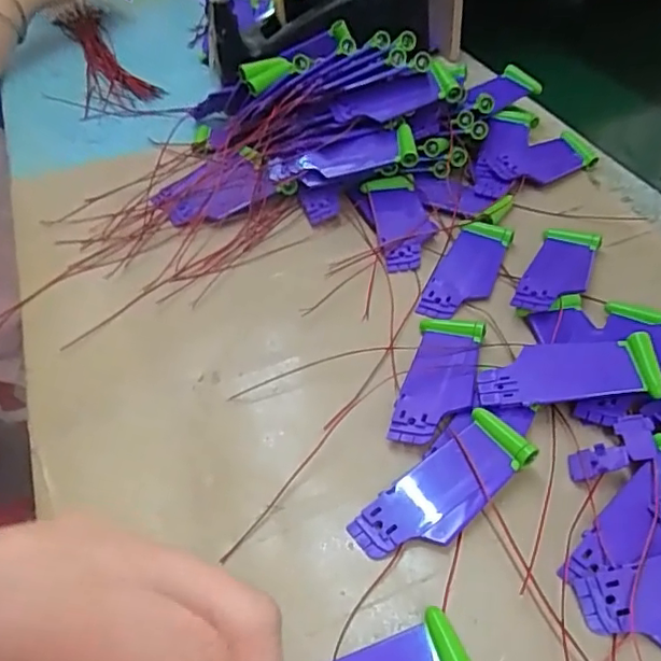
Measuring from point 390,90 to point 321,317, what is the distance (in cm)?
19.0

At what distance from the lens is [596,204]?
0.439 meters

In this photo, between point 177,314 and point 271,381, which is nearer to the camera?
point 271,381

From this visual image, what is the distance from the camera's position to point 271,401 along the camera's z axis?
0.335 meters

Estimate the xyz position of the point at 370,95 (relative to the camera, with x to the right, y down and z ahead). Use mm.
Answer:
(30, -165, 458)

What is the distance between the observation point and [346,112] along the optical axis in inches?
18.03

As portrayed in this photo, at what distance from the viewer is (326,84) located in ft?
1.534

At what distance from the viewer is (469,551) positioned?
0.851 ft

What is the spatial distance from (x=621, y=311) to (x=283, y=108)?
0.284 metres

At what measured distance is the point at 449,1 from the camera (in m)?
0.624

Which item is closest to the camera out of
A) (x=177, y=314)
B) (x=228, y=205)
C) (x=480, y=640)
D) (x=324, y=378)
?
(x=480, y=640)

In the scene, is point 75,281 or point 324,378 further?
point 75,281

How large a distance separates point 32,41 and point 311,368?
22.54 inches

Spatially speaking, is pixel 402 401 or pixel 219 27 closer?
pixel 402 401

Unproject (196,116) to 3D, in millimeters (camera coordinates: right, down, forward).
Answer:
(-114, -184, 578)

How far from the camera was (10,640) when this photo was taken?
0.376ft

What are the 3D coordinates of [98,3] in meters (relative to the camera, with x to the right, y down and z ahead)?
(-0.253, -0.358, 0.759)

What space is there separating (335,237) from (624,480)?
0.835 ft

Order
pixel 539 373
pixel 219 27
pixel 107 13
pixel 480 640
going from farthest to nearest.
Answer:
pixel 107 13
pixel 219 27
pixel 539 373
pixel 480 640

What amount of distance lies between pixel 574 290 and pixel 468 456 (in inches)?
5.33

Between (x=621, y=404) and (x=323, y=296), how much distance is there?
0.596ft

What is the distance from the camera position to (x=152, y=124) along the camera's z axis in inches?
22.87

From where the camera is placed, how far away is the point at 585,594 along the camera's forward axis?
0.772 ft
